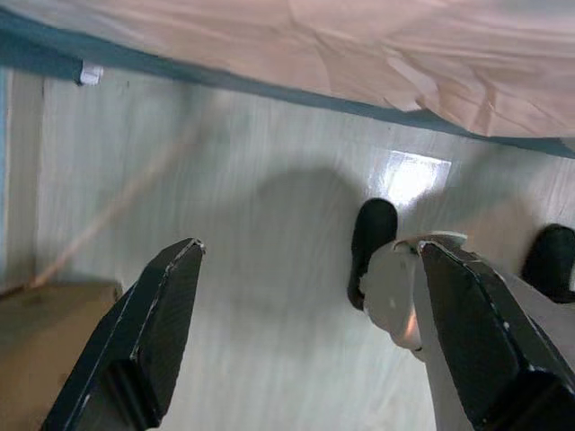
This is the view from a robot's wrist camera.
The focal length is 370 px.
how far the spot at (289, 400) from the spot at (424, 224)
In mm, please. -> Approximately 409mm.
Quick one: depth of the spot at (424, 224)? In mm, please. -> Approximately 607mm.
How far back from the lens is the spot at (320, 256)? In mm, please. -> Approximately 629mm.
